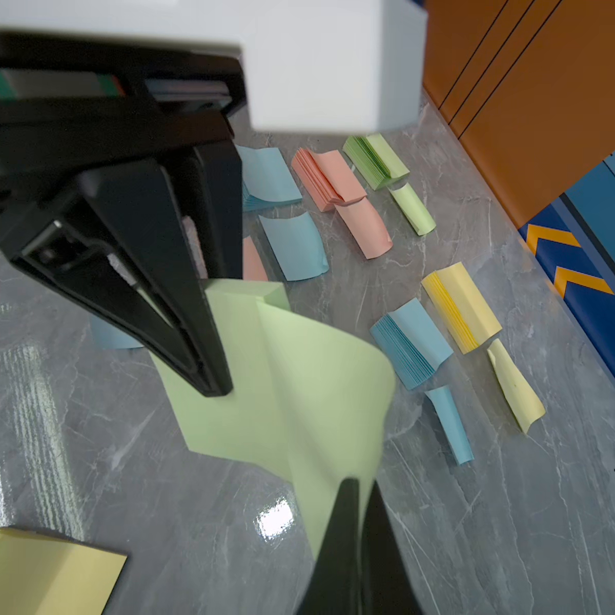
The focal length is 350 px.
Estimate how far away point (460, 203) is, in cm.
55.8
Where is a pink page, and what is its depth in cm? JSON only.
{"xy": [365, 223], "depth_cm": 45.4}
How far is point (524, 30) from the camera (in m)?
0.528
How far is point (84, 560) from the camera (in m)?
0.227
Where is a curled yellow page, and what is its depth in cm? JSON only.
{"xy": [521, 398], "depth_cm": 43.4}
